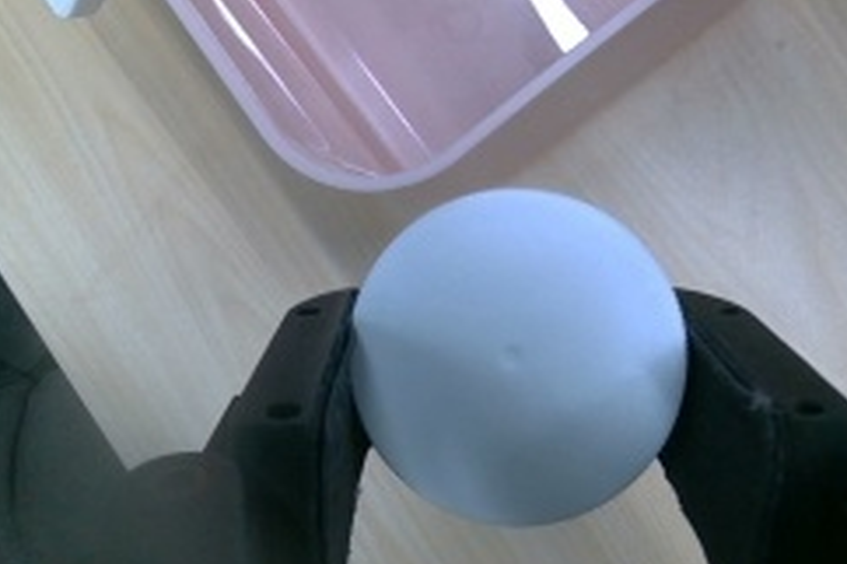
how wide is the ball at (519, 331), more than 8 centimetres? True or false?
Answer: False.
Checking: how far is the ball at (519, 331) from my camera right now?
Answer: Approximately 8.8 centimetres.
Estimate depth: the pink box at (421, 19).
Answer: Approximately 26.5 centimetres.
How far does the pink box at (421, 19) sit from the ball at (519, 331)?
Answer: Approximately 20.5 centimetres.
